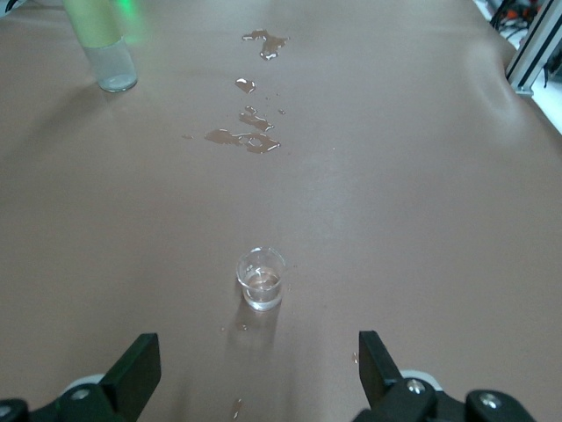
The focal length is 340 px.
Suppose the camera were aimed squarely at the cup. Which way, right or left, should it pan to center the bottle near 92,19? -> Left.
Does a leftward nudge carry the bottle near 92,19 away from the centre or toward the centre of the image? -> Away from the centre.
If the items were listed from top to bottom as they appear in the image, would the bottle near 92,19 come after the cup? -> No.
